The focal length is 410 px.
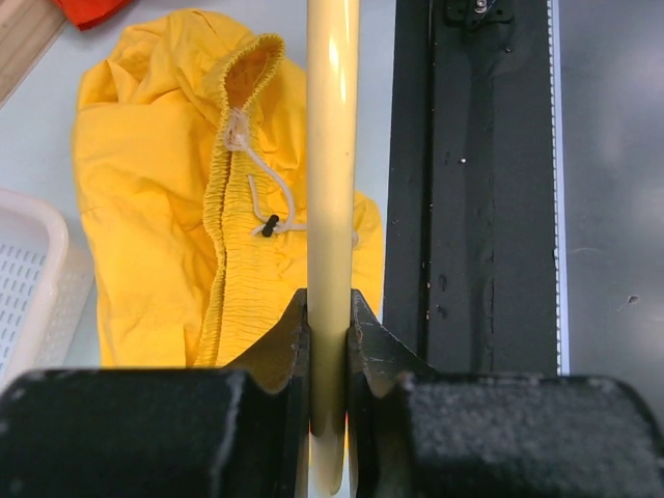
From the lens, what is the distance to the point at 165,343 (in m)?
0.316

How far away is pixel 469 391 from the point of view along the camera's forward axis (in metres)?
0.033

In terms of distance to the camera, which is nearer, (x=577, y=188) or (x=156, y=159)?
(x=156, y=159)

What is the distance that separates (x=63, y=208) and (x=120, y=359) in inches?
8.46

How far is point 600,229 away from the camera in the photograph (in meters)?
0.383

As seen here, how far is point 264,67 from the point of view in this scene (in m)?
0.341

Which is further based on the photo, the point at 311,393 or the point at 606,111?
the point at 606,111

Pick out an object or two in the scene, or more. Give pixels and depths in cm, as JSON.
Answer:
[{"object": "bar", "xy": [332, 156], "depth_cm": 9.8}]

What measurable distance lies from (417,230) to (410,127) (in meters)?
0.111

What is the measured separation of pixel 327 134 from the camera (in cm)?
9.7

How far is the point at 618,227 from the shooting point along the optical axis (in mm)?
383

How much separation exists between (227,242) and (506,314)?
0.858 feet

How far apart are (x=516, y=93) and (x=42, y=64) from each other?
1.719 feet

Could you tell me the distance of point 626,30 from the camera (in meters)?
0.417

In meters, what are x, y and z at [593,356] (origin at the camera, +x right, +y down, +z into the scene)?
(0.235, 0.095, 0.365)

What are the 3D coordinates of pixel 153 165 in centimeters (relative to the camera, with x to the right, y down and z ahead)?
(-15.2, -7.2, 33.6)

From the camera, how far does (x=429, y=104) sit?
426 millimetres

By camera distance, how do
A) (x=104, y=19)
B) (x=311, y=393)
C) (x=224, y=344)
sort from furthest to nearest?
(x=104, y=19), (x=224, y=344), (x=311, y=393)
